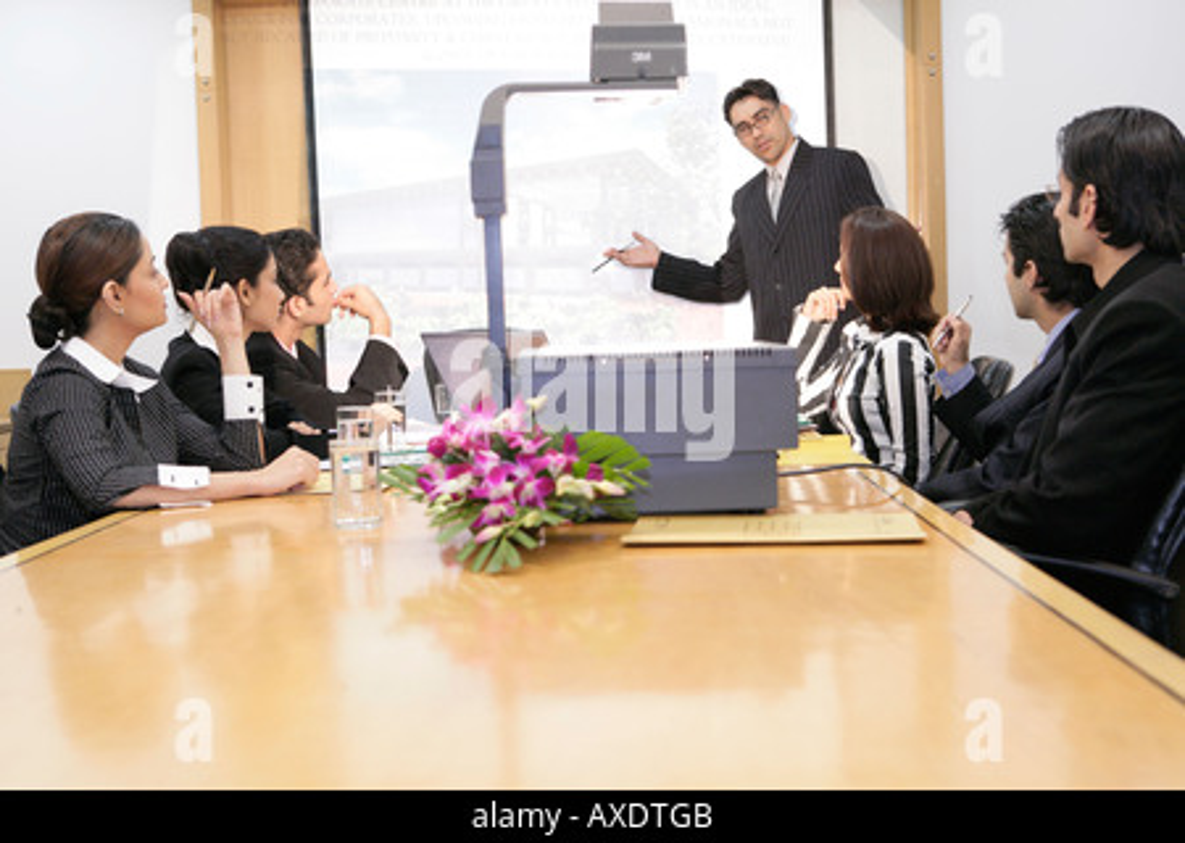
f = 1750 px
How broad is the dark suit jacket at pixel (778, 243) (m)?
Approx. 0.53 meters

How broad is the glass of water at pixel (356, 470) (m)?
Approx. 0.06 meters

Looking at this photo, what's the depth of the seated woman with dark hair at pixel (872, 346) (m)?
Approx. 3.14 meters

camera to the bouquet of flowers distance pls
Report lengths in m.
Approx. 2.00 meters

